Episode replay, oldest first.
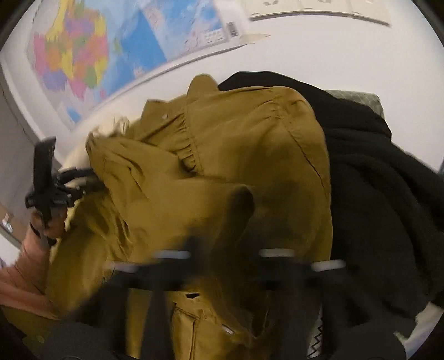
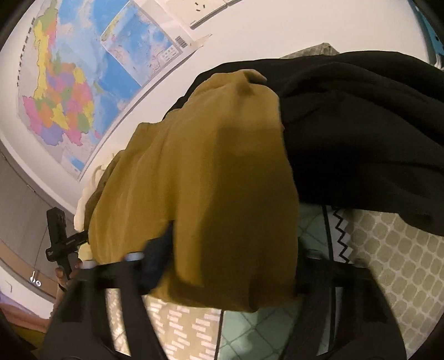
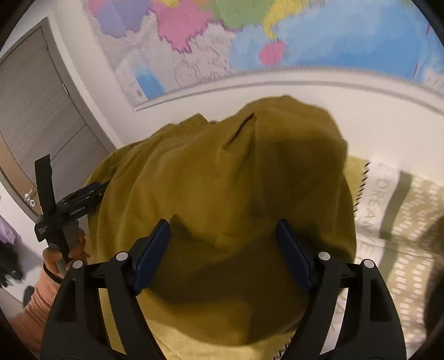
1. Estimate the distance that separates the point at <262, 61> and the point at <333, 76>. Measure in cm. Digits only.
7.4
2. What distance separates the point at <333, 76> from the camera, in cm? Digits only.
11.2
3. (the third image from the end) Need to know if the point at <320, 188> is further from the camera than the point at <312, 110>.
No.
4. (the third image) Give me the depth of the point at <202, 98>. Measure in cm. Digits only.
24.7
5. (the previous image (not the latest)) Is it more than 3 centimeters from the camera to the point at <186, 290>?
Yes.
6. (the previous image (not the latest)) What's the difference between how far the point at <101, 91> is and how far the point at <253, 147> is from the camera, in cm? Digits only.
24.9
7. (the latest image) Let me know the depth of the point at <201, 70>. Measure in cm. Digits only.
20.1
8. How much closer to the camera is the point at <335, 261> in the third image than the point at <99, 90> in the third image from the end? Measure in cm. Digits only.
31.0
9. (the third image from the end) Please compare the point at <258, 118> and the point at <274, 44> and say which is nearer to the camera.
point at <258, 118>
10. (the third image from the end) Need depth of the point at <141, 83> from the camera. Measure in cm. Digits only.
33.7
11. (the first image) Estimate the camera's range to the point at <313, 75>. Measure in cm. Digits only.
22.9
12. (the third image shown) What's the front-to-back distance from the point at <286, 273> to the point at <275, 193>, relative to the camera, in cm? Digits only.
2.4
